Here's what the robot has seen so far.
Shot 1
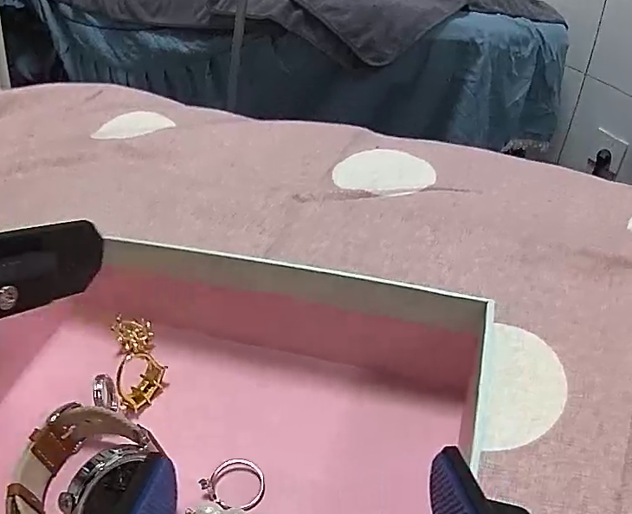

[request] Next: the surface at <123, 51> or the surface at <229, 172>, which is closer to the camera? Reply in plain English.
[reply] The nearer one is the surface at <229, 172>.
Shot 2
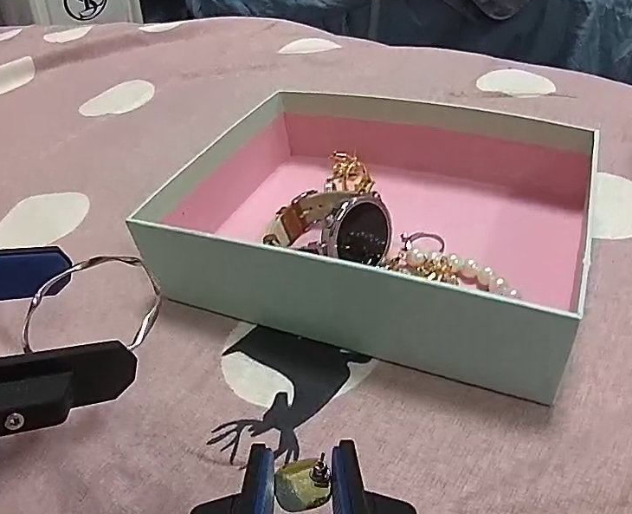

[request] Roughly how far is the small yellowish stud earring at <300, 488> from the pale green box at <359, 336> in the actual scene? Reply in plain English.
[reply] Roughly 10.4 cm in a straight line.
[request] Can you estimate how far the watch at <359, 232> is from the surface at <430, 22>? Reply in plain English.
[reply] 75.1 cm or so.
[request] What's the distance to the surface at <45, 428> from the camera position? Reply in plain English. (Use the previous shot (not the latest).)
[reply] About 17.5 cm from the camera.
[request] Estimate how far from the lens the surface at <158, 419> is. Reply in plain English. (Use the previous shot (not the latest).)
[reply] The camera is 19.9 cm from the surface at <158, 419>.
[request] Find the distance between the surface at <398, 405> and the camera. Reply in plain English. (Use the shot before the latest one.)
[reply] Its depth is about 20.4 cm.
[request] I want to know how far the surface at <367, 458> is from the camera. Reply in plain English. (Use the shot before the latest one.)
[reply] It's about 18.6 cm away.
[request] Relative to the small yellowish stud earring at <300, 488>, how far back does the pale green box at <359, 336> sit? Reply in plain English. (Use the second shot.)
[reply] Looks like 10.0 cm.
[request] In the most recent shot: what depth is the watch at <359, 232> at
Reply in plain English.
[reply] The depth is 24.9 cm.
